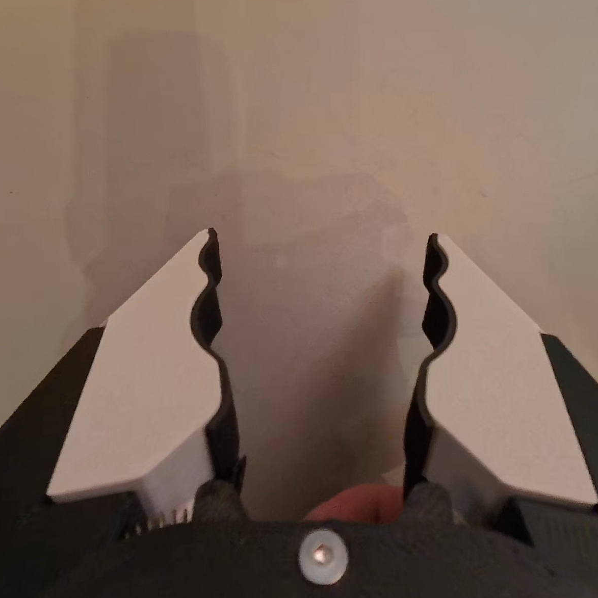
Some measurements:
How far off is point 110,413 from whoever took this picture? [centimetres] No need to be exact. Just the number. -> 7
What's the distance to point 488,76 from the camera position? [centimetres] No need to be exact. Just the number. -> 19
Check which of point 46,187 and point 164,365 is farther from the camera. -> point 46,187
